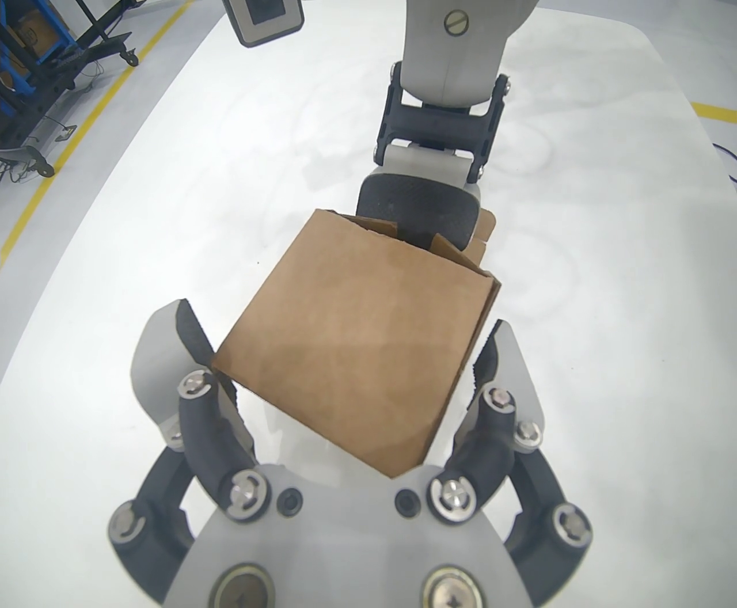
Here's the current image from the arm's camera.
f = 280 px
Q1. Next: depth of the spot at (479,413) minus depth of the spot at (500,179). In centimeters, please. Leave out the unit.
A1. -14.0

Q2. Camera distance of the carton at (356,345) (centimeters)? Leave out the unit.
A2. 9.6

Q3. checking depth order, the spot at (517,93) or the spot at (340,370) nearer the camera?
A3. spot at (340,370)

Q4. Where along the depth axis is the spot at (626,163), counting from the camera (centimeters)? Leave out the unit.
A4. 21.7

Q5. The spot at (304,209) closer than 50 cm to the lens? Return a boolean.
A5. True

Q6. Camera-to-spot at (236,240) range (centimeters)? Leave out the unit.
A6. 21.9

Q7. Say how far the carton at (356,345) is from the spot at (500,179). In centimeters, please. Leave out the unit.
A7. 20.9

